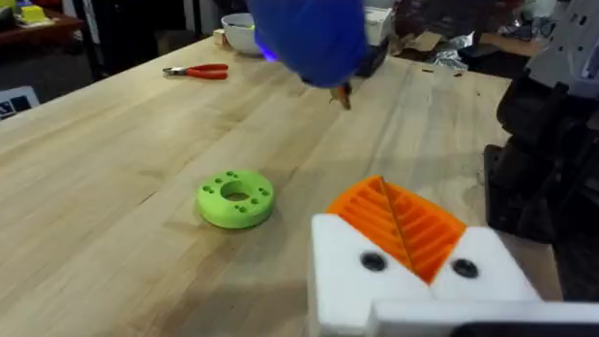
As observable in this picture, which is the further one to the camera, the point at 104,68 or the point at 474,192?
the point at 104,68

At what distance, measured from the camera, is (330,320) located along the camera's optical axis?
0.09m

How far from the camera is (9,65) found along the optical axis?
2.92 metres

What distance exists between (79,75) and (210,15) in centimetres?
117.1

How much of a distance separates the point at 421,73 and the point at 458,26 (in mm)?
908

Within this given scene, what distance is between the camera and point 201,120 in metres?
0.58

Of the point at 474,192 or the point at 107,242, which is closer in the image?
the point at 107,242

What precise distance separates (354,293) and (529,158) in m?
0.42

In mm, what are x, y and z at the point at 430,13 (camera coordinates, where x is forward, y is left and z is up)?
(1640, -601, 714)

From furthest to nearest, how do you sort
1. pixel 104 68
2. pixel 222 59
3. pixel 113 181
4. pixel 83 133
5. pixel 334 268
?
1. pixel 104 68
2. pixel 222 59
3. pixel 83 133
4. pixel 113 181
5. pixel 334 268

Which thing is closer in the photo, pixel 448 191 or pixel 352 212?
pixel 352 212

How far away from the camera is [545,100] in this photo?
383 millimetres

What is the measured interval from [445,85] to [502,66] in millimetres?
717

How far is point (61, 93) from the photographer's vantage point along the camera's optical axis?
101.52 inches

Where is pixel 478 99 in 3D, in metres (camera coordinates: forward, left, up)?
(0.747, -0.376, 0.145)

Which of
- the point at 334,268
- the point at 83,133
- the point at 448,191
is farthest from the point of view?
the point at 83,133

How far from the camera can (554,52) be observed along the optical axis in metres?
0.37

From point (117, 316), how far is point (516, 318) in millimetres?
309

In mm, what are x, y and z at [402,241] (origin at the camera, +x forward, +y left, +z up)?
(128, -37, -26)

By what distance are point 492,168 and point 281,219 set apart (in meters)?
0.32

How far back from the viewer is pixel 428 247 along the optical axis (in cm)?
12.5

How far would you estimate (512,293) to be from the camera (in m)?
0.10

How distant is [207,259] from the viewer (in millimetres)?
350
